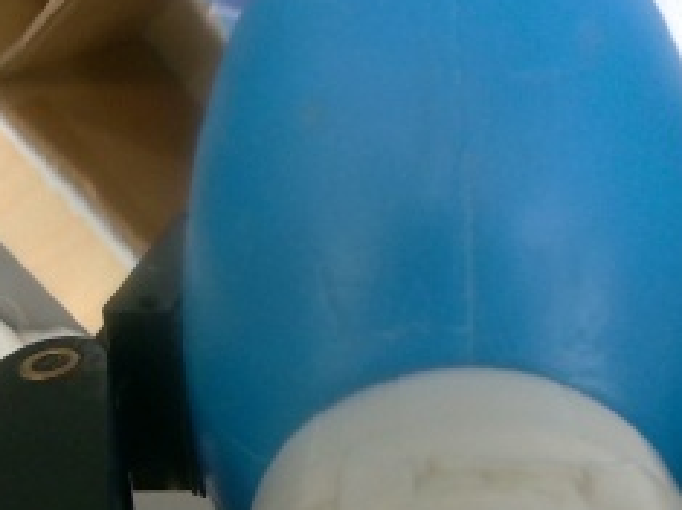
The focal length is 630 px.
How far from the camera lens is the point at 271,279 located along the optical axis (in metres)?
0.069

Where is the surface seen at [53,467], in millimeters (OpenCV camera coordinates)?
(-27, 20, 59)

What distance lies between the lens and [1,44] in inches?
11.06

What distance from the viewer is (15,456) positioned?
0.199 feet

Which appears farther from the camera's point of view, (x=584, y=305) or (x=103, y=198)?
(x=103, y=198)

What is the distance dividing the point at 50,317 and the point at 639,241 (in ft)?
4.492

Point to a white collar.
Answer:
[474, 485]

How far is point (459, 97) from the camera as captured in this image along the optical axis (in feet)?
0.222

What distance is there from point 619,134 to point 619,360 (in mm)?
25

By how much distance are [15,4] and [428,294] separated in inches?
12.72

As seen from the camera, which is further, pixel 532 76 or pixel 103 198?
pixel 103 198

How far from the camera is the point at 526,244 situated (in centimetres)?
6.5

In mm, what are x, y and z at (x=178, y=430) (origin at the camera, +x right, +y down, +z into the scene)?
(-21, 23, 83)

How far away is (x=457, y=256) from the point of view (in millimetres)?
65

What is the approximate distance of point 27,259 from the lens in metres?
0.499

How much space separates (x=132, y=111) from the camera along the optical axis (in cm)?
33.6

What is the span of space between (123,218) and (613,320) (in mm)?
249

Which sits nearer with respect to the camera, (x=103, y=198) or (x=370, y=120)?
(x=370, y=120)
